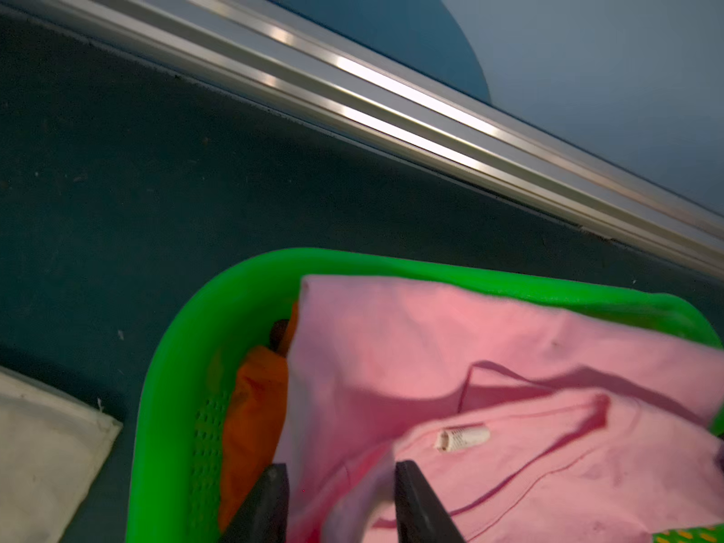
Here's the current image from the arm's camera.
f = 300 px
State whether the green basket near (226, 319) appears left or right of the gripper.
1. left
2. right
=> 1
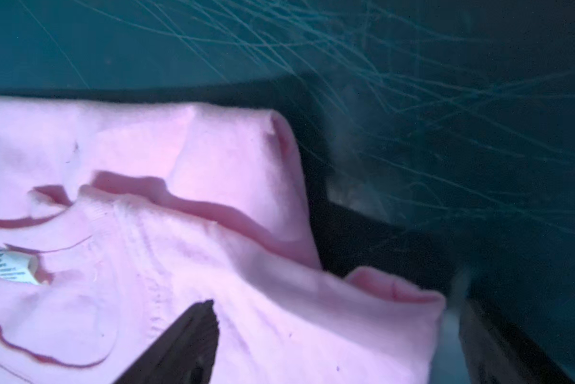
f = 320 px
State whether the pink t-shirt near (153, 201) appears left or right of the gripper.
1. left
2. right
=> 1
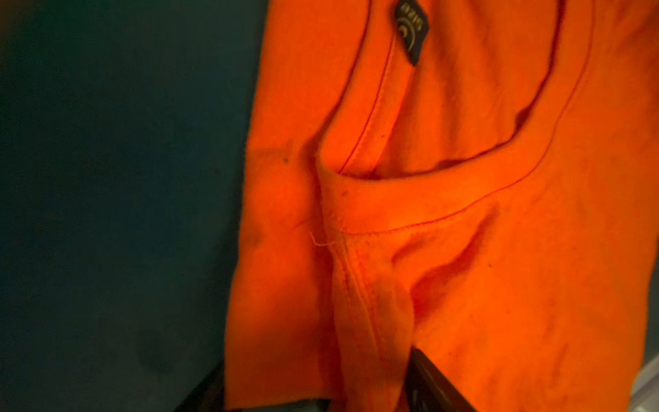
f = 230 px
State whether the orange t-shirt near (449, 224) appears left or right of the gripper.
1. right
2. left
=> 1
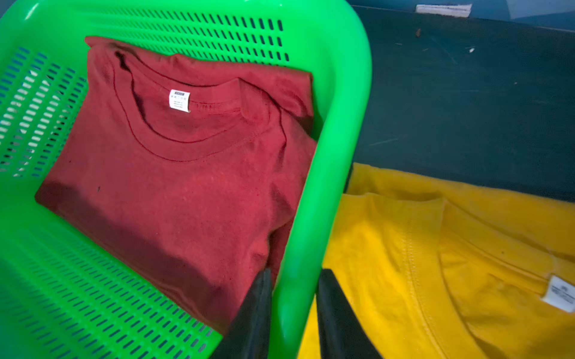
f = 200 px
State whether the mustard yellow t-shirt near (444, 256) appears left or right of the gripper.
1. left
2. right
=> 2
